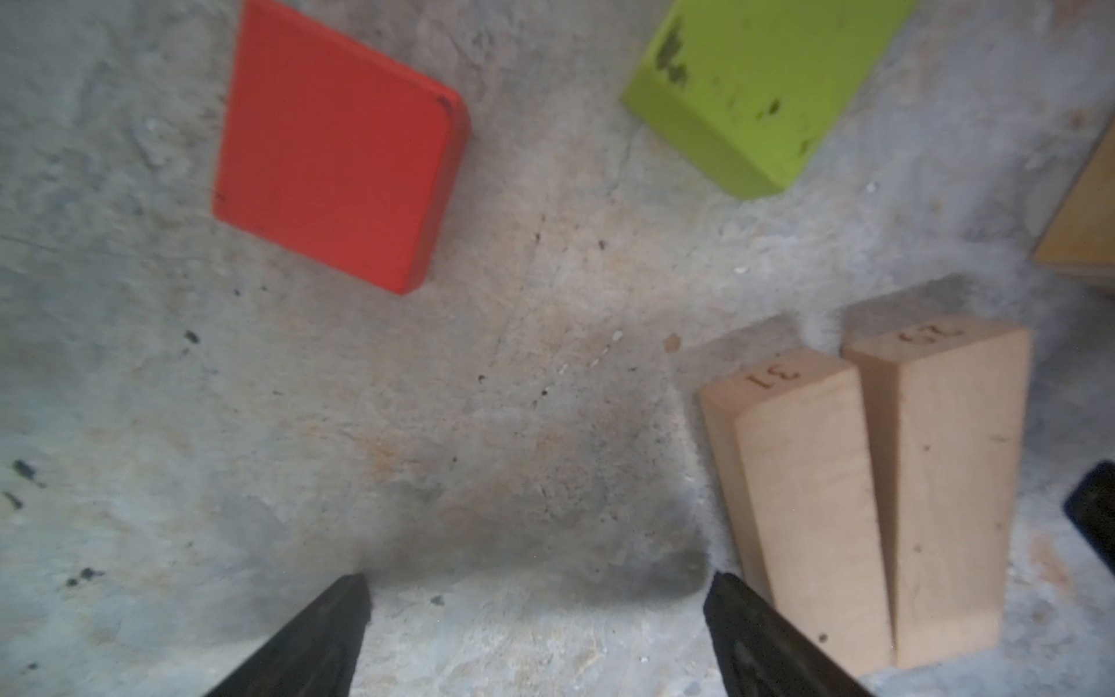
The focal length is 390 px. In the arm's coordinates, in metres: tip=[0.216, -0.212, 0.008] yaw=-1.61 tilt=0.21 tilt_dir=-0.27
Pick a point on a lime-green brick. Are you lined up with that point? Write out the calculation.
Lime-green brick: pixel (752, 71)
Going straight down, the gripper lands at: (532, 582)
Offset right in the image ≈ 0.031 m
Offset up in the image ≈ 0.098 m
Image right, in the arm's axes = (cos(yaw), sin(yaw)) = (cos(-1.61), sin(-1.61)) = (-0.039, -0.999)
Image up, in the arm's axes = (-sin(yaw), cos(yaw)) = (0.999, -0.039)
Move = offset right * image right + offset up * image up = 0.031 * (-0.039, -0.999) + 0.098 * (0.999, -0.039) = (0.097, -0.035) m
Target = tip + move = (0.216, -0.212) + (0.097, -0.035) = (0.313, -0.247) m
Length of the move = sqrt(0.097^2 + (-0.035)^2) = 0.103 m
Lined up (within 0.02 m)? 0.103 >= 0.02, so no
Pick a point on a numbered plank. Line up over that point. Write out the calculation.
Numbered plank: pixel (784, 412)
Going straight down, the gripper lands at: (532, 582)
Offset right in the image ≈ 0.047 m
Offset up in the image ≈ 0.048 m
Image right, in the arm's axes = (cos(yaw), sin(yaw)) = (cos(-1.61), sin(-1.61)) = (-0.039, -0.999)
Image up, in the arm's axes = (-sin(yaw), cos(yaw)) = (0.999, -0.039)
Move = offset right * image right + offset up * image up = 0.047 * (-0.039, -0.999) + 0.048 * (0.999, -0.039) = (0.046, -0.049) m
Target = tip + move = (0.216, -0.212) + (0.046, -0.049) = (0.262, -0.261) m
Length of the move = sqrt(0.046^2 + (-0.049)^2) = 0.067 m
Lined up before moving (within 0.02 m)? 0.067 >= 0.02, so no
